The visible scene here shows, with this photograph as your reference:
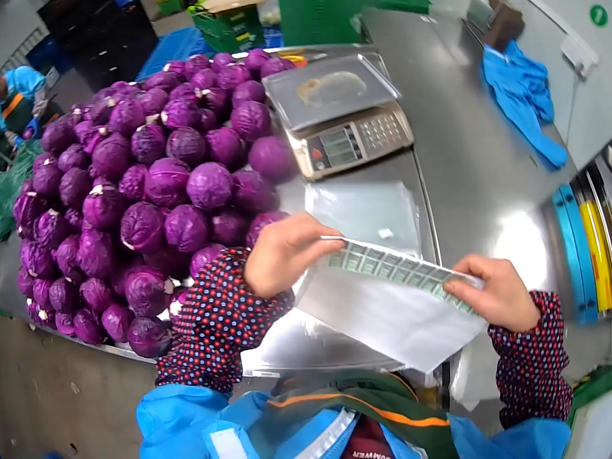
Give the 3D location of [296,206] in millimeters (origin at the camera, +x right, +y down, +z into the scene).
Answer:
(-23, -59, 688)

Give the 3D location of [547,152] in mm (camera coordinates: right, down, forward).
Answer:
(955, -296, 717)

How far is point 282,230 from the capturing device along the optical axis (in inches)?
11.02

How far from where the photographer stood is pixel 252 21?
1934 millimetres

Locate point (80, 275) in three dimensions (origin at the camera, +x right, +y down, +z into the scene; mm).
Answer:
(-637, 135, 562)

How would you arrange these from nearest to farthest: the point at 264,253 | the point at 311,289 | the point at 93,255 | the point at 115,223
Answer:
the point at 264,253 < the point at 311,289 < the point at 93,255 < the point at 115,223

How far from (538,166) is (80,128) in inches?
62.31

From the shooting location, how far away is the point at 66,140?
58.0cm

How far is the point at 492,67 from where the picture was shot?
2.688 feet

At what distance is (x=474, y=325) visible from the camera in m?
0.318

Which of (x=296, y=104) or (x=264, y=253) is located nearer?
(x=264, y=253)

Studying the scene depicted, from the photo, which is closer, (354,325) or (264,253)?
(264,253)

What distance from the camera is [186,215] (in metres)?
0.535

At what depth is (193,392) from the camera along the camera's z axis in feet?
0.868

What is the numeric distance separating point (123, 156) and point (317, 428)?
27.42 inches

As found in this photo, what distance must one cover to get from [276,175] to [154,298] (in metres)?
0.418

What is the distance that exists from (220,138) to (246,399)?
2.052ft

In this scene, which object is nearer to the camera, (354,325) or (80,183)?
(354,325)

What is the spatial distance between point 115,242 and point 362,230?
627 millimetres

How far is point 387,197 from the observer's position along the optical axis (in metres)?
0.685

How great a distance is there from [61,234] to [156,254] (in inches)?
15.03

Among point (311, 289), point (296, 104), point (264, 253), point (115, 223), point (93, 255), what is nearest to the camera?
point (264, 253)

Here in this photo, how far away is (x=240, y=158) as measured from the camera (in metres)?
0.748
